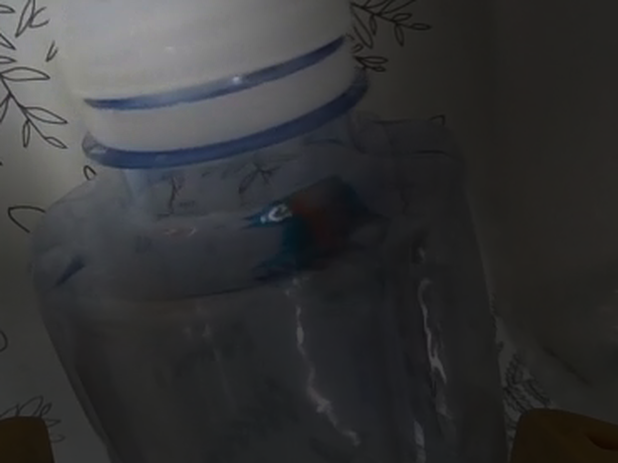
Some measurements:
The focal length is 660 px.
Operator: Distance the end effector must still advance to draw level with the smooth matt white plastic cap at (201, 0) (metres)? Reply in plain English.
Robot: Looks like 0.027 m.
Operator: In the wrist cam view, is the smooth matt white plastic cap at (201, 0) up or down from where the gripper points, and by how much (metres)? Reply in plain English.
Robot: 0.057 m up relative to the gripper axis.
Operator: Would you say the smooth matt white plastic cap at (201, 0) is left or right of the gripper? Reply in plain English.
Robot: The smooth matt white plastic cap at (201, 0)? left.
